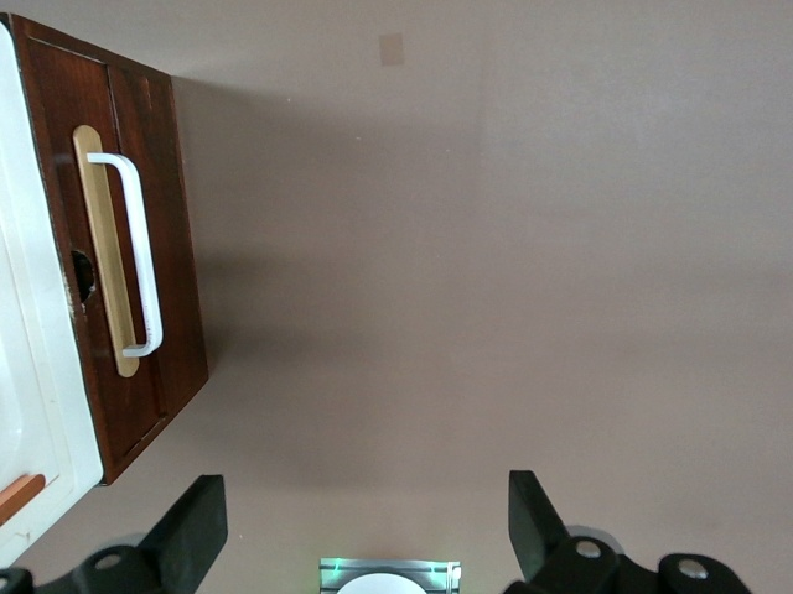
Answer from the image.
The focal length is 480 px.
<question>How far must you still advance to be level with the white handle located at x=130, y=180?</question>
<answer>0.235 m</answer>
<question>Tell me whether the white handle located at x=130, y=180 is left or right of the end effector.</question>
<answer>Left</answer>
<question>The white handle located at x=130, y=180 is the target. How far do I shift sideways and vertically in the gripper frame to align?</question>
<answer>Left 0.198 m, up 0.113 m</answer>
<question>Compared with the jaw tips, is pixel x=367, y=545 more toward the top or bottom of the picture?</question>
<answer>Bottom</answer>
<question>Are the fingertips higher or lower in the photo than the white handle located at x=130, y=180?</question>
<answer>Lower</answer>
